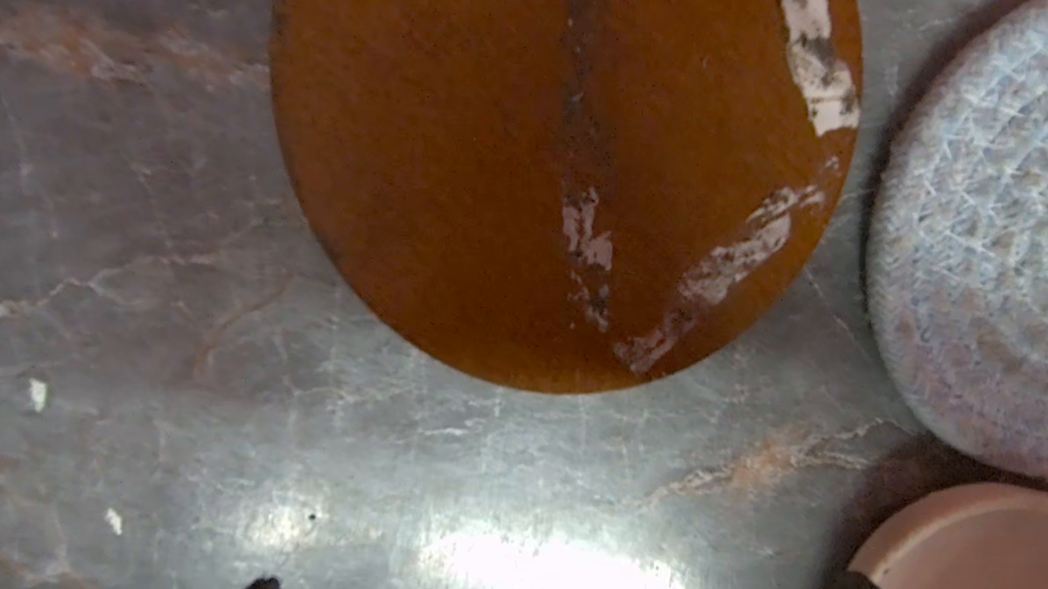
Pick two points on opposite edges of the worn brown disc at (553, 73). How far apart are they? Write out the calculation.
True span ≈ 11.0 cm
Edge pixels: (271, 73), (862, 73)
Span in pixels = 862 - 271 = 591 px
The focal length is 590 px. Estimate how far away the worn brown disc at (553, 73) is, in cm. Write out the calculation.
Depth = focal length · true span / span in pixels = 590 · 11.0 / 591 = 11.0 cm
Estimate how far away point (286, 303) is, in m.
0.122
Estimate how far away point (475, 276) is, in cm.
11.4
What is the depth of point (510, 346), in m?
0.117
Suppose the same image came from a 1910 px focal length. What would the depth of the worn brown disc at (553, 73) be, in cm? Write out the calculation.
Depth = focal length · true span / span in pixels = 1910 · 11.0 / 591 = 35.5 cm
